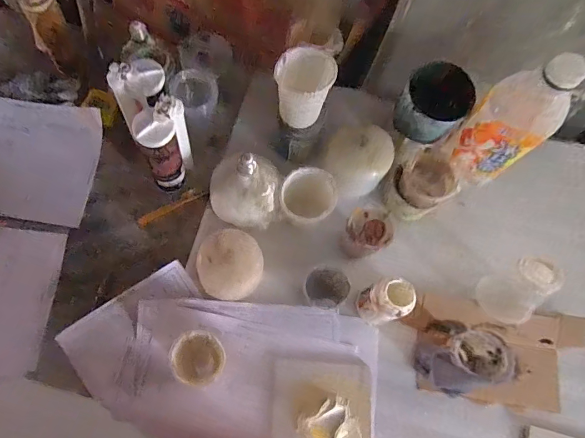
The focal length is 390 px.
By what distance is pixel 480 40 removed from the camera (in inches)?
26.36

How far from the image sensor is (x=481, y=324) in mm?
601

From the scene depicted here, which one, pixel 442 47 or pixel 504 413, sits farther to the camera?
pixel 442 47

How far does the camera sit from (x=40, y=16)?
56.7 cm

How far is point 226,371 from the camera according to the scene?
0.523 meters

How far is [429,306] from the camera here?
0.598 meters

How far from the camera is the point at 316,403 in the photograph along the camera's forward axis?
52.7 centimetres

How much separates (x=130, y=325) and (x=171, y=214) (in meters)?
0.189

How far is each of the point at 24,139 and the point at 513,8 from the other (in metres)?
0.756

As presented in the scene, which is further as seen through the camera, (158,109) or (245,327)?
(245,327)

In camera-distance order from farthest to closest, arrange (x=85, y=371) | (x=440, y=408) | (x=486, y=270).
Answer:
(x=486, y=270)
(x=440, y=408)
(x=85, y=371)

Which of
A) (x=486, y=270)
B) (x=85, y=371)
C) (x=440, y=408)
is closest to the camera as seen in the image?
(x=85, y=371)

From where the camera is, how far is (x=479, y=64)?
0.696m

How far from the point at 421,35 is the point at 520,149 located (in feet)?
0.762

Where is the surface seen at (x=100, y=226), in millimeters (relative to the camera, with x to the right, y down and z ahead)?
(-312, 12, 586)

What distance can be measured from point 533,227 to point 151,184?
614mm

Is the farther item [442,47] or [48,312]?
[442,47]

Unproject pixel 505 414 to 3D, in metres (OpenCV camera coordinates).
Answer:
(0.287, 0.273, 0.556)

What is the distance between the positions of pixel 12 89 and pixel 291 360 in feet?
2.147

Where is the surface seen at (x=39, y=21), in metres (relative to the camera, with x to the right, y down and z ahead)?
(-0.385, -0.296, 0.569)

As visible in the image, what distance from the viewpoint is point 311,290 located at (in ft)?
1.800

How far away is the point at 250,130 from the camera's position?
0.675 meters

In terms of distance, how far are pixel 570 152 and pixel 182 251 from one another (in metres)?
0.649
